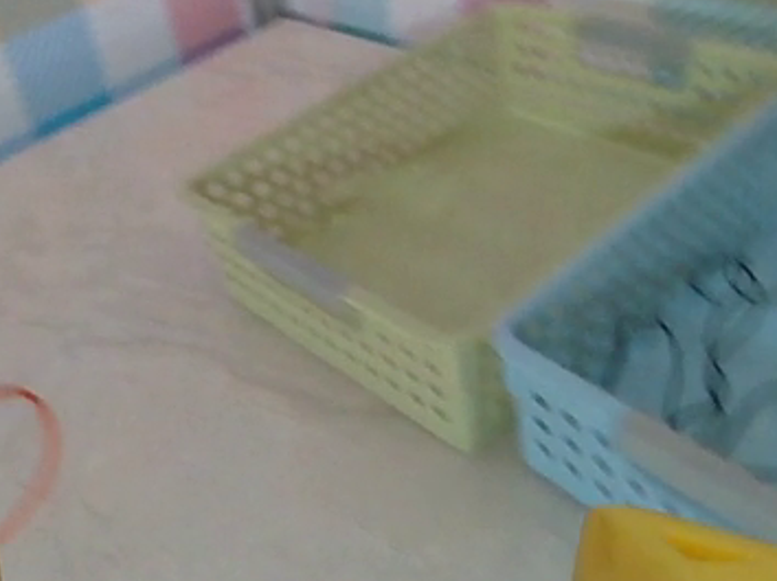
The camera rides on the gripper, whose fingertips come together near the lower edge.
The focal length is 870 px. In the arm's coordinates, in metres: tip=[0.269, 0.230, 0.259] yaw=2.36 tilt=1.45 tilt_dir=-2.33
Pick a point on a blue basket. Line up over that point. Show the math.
Blue basket: at (747, 365)
Spot straight below the gripper: below the image
Error right in the image ≈ 0.186 m
Error up in the image ≈ 0.245 m
Image right, in the arm's axes = (cos(yaw), sin(yaw)) = (cos(2.36), sin(2.36)) = (-0.710, 0.704)
Image up, in the arm's axes = (-sin(yaw), cos(yaw)) = (-0.704, -0.710)
Move = error right × image right + error up × image up = 0.186 × (-0.710, 0.704) + 0.245 × (-0.704, -0.710) = (-0.305, -0.043) m
New position = tip + move = (0.269, 0.230) + (-0.305, -0.043) = (-0.036, 0.187) m
Length of the move = √((-0.305)² + (-0.043)²) = 0.308 m
Lined up before the move (within 0.02 m)? 0.308 ≥ 0.02, so no
